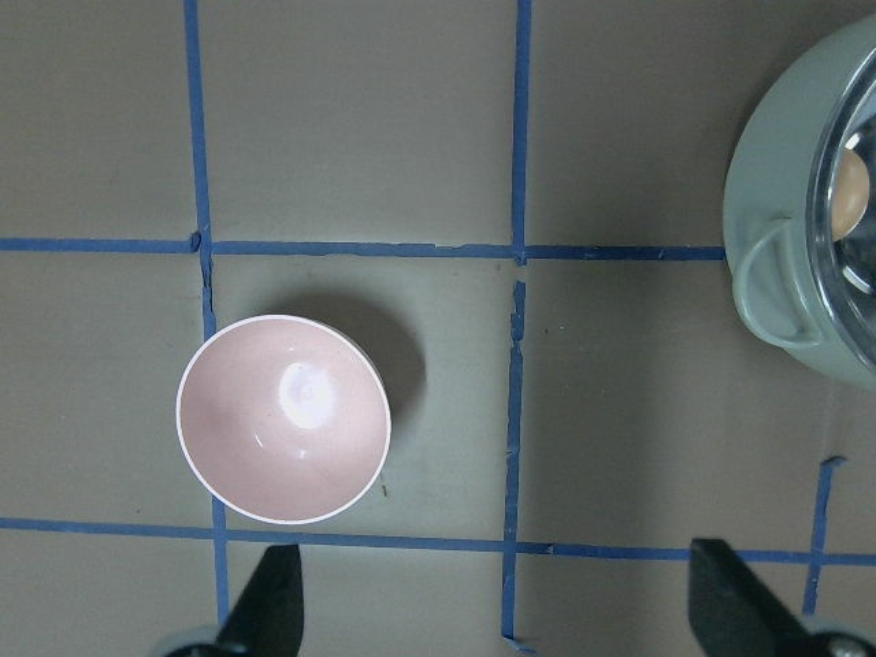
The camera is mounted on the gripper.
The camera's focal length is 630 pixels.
Out of the pot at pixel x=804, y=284 and the pink bowl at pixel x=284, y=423, which is closer to the end effector? Use a full sentence.
Given the pot and the pink bowl, the closer one to the gripper is the pot.

